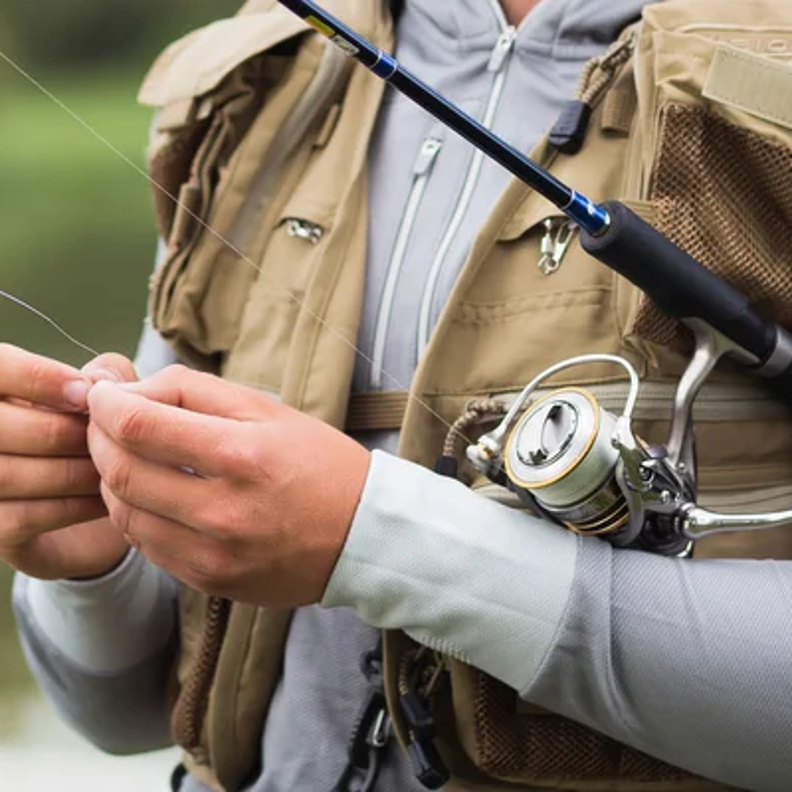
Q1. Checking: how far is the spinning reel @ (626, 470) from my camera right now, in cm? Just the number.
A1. 73.4

